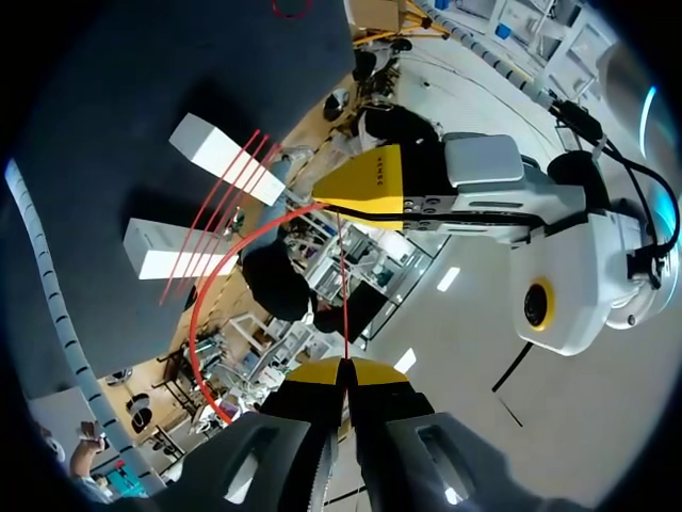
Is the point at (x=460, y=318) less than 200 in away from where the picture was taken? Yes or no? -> yes
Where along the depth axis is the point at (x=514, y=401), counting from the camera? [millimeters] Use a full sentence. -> The point at (x=514, y=401) appears at a camera distance of 1073 mm.
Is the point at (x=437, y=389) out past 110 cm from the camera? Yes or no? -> yes
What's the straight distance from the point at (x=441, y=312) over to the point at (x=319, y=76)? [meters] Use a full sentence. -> In the real scene, the point at (x=441, y=312) and the point at (x=319, y=76) are separated by 4.07 m, point to point.
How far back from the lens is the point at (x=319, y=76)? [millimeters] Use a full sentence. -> The range from the camera to the point at (x=319, y=76) is 431 mm.
